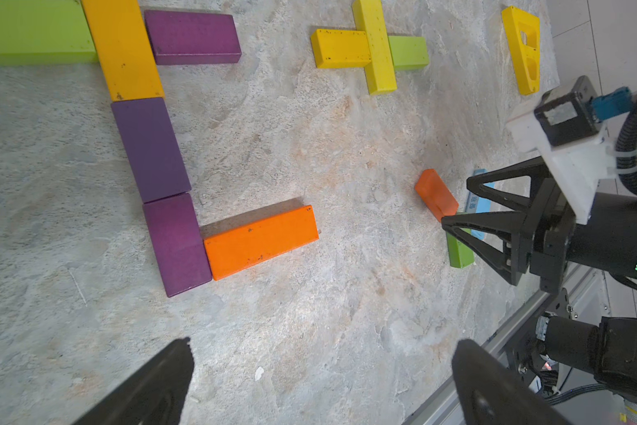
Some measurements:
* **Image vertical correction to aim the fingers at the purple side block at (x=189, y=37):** Up
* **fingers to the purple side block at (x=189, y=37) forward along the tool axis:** 15.0 centimetres
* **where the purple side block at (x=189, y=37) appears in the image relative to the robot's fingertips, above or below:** Above
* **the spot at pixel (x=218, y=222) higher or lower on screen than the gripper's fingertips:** Higher
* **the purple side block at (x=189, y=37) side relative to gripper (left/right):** Left
